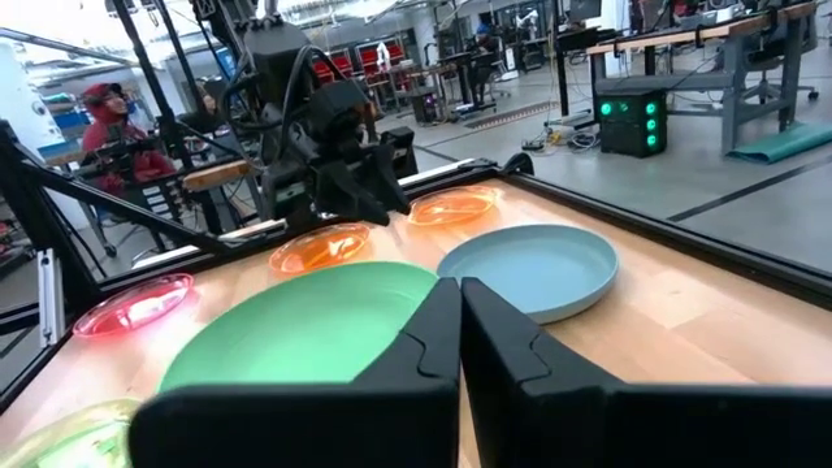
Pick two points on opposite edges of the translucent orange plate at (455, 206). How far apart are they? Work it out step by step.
Actual size ≈ 14.3 cm
Edges: (411, 212), (496, 198)
Size in pixels = √((496 − 411)² + (212 − 198)²) = 86 px
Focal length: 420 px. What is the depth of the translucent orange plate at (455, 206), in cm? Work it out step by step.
Depth = focal length × actual size ÷ size in pixels = 420 × 14.3 ÷ 86 = 69.8 cm
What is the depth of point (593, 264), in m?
0.441
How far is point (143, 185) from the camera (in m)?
2.089
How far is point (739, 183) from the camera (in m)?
2.633
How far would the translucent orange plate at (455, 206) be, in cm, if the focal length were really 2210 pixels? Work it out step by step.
Depth = focal length × actual size ÷ size in pixels = 2210 × 14.3 ÷ 86 = 367.5 cm
